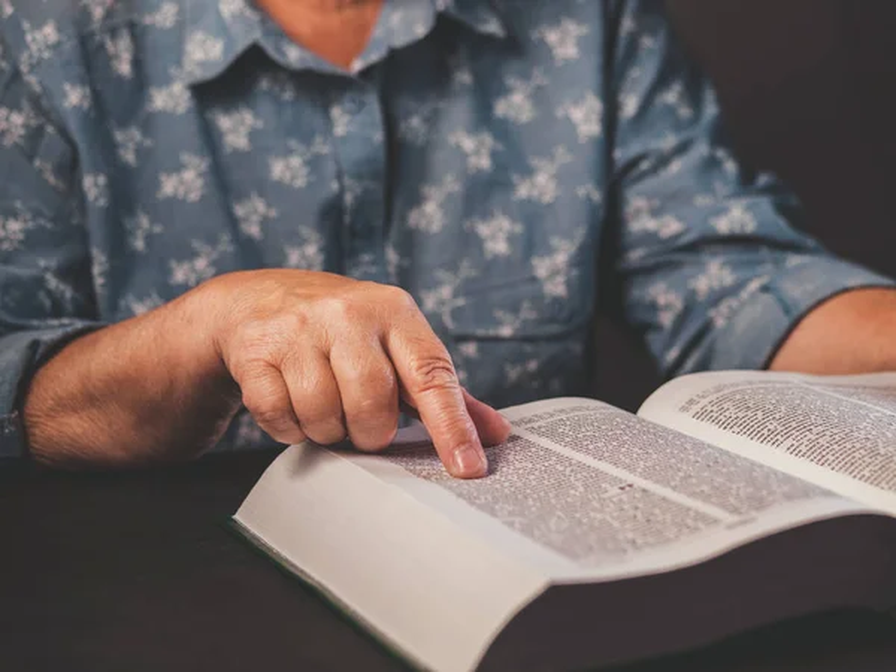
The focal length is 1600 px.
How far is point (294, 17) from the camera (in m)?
1.066
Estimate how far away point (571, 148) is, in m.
1.128
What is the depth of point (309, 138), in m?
1.066
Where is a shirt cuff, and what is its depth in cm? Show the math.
Position in the image: (778, 311)
Edge pixels: (684, 368), (854, 265)
Apparent span = sqrt((854 - 684)^2 + (368 - 265)^2) = 199 px
Actual span: about 12.5 cm
Depth = focal length * actual span / apparent span = 1600 * 12.5 / 199 = 100.5 cm
